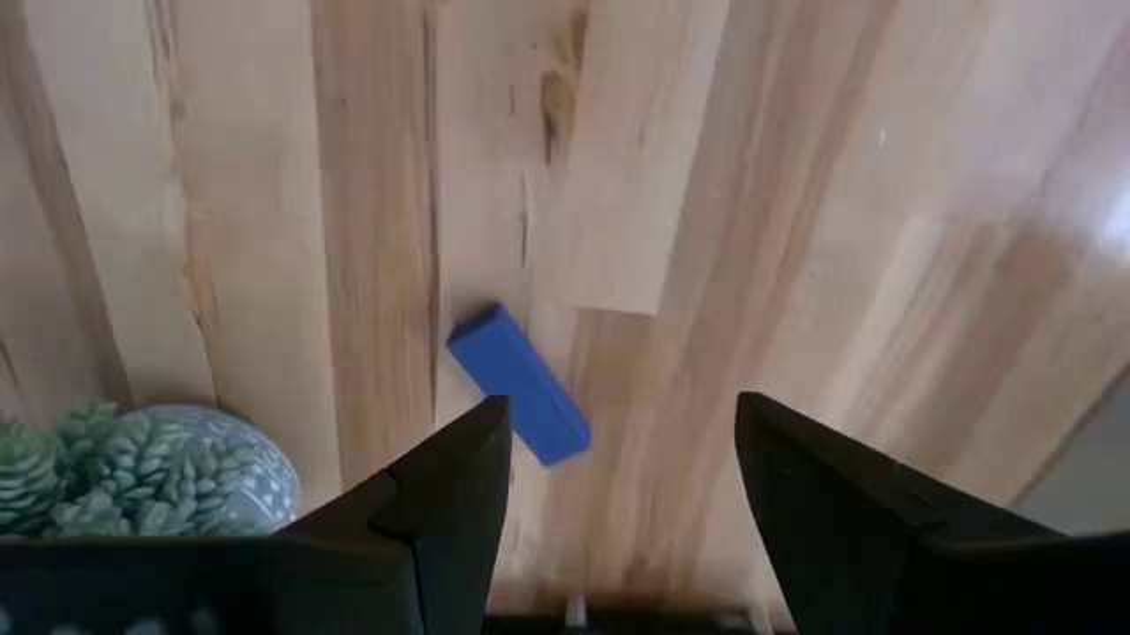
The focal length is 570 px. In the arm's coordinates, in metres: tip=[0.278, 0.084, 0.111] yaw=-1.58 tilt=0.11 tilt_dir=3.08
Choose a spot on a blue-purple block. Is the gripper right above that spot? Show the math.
Blue-purple block: pixel (488, 344)
Spot straight below the gripper: (607, 222)
Offset right in the picture: about -0.048 m
Offset up in the picture: about -0.047 m
Picture right, in the arm's axes = (cos(yaw), sin(yaw)) = (cos(-1.58), sin(-1.58)) = (-0.009, -1.000)
Picture up, in the arm's axes = (-sin(yaw), cos(yaw)) = (1.000, -0.009)
Move = offset right * picture right + offset up * picture up = -0.048 * (-0.009, -1.000) + (-0.047) * (1.000, -0.009) = (-0.047, 0.048) m
Goal = tip + move = (0.278, 0.084) + (-0.047, 0.048) = (0.231, 0.132) m
Length of the move = sqrt((-0.047)^2 + 0.048^2) = 0.067 m
Lined up (within 0.02 m)? 0.067 >= 0.02, so no
